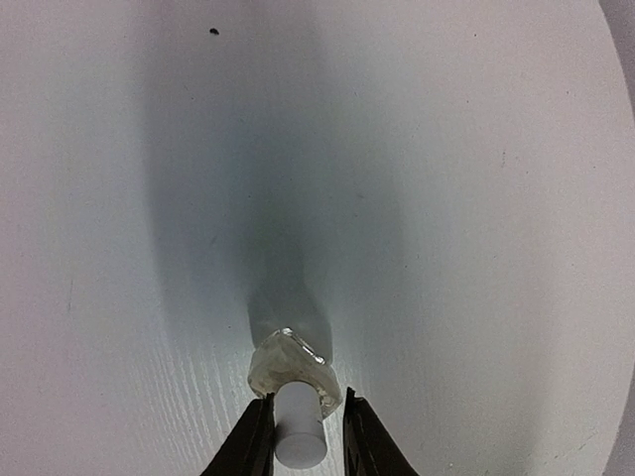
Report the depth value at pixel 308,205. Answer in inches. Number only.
5.8

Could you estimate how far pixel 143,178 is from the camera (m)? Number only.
0.142

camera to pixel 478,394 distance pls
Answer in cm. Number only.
16.1

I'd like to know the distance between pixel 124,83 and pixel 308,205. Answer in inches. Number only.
4.3

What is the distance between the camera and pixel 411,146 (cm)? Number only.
14.9

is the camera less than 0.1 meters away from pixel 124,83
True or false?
False.

